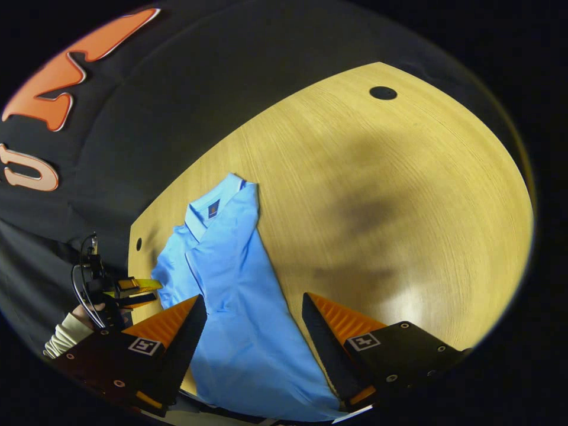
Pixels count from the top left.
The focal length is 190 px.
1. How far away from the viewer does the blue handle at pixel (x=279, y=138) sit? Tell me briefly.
I can't find the blue handle in this picture.
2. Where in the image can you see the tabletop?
(x=401, y=207)
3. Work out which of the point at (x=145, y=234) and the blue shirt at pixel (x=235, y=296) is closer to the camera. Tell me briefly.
It looks like the blue shirt at pixel (x=235, y=296) is nearer.
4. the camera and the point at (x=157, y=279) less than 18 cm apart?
No
